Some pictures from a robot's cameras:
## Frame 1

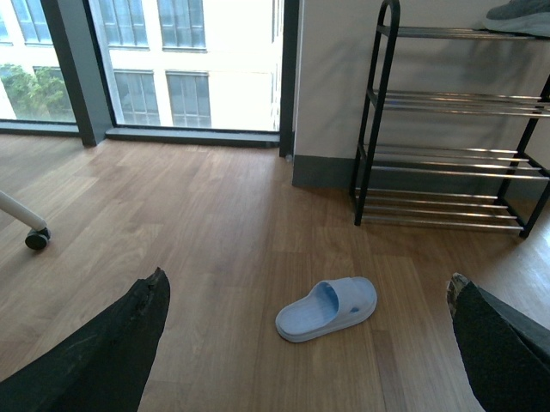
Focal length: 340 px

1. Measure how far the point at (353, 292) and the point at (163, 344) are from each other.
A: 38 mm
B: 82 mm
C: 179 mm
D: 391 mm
D: 391 mm
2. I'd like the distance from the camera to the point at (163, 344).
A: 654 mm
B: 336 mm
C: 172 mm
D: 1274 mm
A: 654 mm
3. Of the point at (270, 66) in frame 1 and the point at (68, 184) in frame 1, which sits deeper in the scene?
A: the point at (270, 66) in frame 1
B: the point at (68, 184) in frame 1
A: the point at (270, 66) in frame 1
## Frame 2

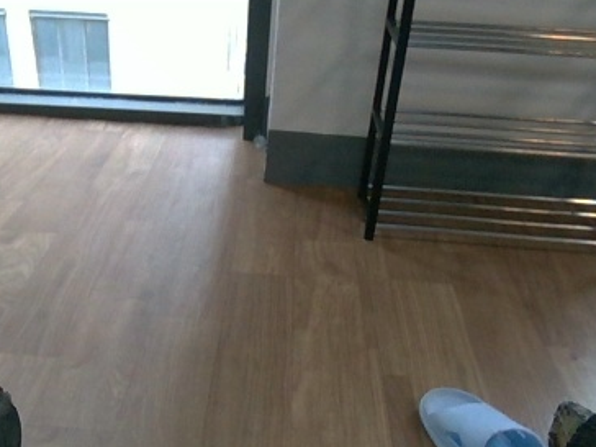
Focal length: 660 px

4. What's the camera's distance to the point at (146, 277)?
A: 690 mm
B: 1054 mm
B: 1054 mm
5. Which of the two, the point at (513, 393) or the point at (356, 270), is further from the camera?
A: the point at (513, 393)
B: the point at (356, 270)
B: the point at (356, 270)
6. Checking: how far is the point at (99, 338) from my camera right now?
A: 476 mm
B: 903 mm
B: 903 mm
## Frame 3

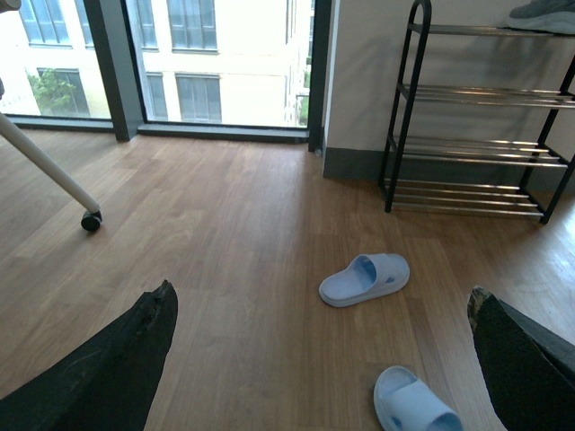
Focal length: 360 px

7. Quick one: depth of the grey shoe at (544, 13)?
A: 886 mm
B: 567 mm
A: 886 mm
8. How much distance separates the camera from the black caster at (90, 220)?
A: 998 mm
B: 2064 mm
A: 998 mm
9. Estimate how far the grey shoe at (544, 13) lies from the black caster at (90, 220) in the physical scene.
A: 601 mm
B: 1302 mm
B: 1302 mm
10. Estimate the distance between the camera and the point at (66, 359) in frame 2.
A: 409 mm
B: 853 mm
B: 853 mm
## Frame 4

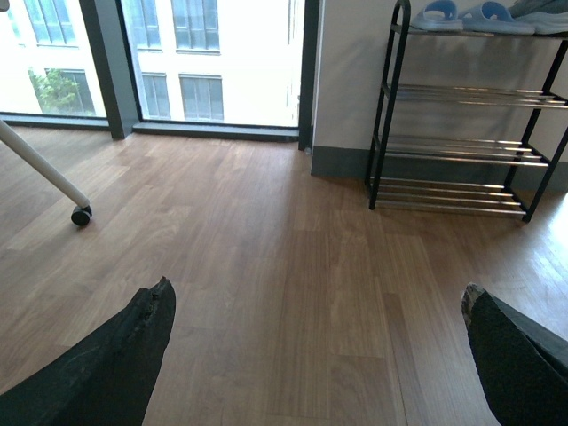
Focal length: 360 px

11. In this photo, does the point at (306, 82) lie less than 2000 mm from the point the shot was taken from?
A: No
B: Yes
B: Yes
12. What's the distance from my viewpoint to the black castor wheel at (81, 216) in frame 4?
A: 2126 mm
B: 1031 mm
B: 1031 mm
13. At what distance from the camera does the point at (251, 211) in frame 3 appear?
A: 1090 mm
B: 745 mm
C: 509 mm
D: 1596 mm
A: 1090 mm
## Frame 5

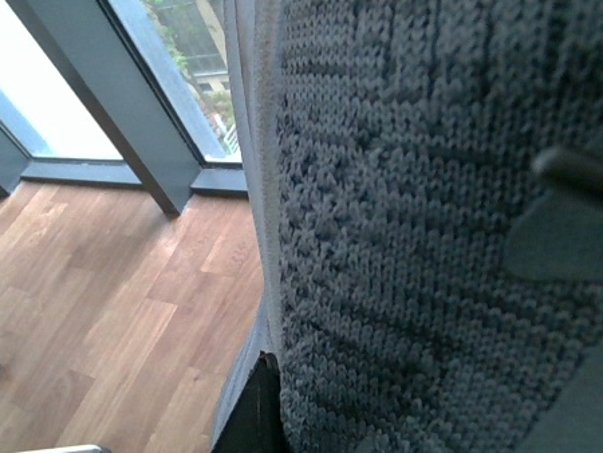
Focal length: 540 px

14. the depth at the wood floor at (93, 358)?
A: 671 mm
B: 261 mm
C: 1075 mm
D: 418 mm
C: 1075 mm
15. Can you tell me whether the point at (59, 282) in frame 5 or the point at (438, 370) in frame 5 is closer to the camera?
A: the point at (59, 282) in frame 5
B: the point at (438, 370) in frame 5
B: the point at (438, 370) in frame 5
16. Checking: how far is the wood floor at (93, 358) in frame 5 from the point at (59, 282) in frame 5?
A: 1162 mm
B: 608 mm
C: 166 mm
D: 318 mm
D: 318 mm
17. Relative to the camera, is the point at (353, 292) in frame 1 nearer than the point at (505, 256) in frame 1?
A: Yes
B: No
A: Yes
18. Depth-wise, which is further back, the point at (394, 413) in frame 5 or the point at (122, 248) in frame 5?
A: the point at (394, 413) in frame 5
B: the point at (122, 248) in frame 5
B: the point at (122, 248) in frame 5
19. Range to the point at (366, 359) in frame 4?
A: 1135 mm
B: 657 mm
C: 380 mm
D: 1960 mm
B: 657 mm
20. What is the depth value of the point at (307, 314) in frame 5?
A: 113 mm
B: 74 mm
B: 74 mm
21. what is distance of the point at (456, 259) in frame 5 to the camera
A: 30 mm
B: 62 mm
B: 62 mm
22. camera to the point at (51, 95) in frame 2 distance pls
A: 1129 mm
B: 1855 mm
B: 1855 mm
